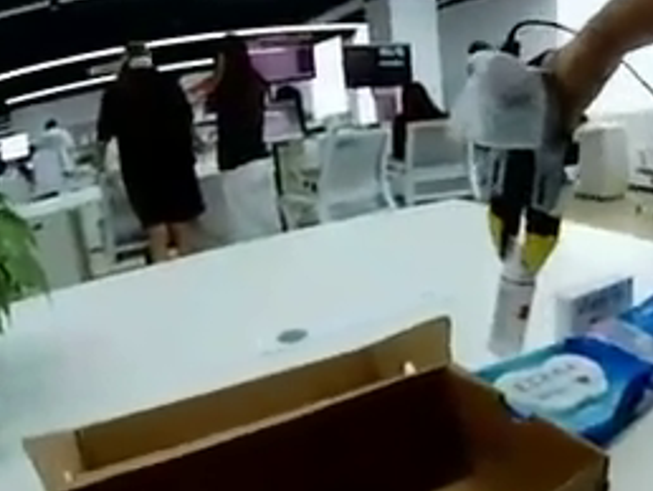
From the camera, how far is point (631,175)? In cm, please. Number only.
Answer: 469
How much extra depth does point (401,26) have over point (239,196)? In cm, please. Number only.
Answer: 367
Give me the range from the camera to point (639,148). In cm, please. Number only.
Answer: 475
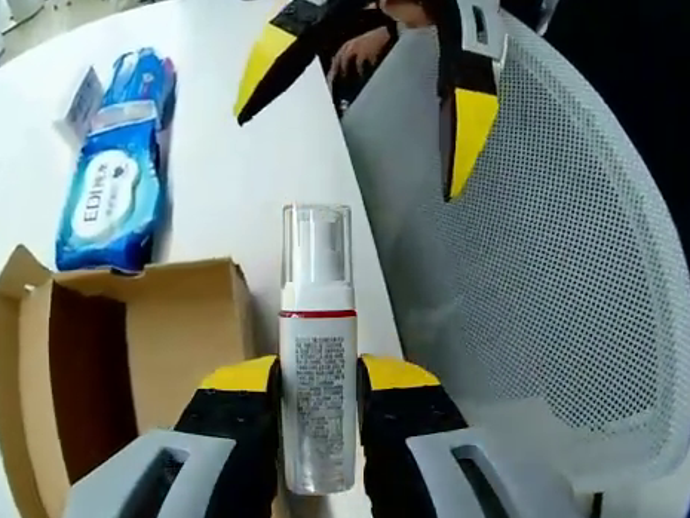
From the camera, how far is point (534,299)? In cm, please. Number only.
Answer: 22
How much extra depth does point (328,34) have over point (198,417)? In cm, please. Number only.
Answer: 6
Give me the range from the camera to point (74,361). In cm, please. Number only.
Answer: 17
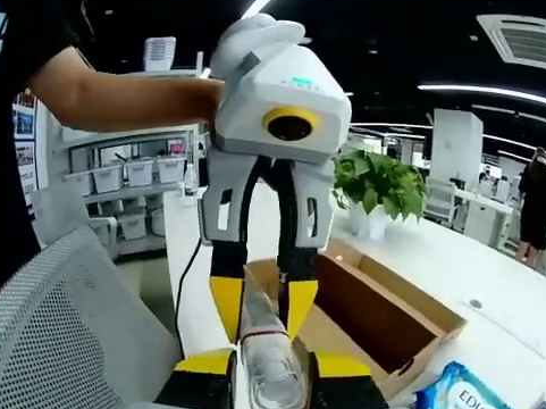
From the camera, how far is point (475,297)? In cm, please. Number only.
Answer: 41
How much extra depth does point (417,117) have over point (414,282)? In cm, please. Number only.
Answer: 437
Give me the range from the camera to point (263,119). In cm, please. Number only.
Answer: 12
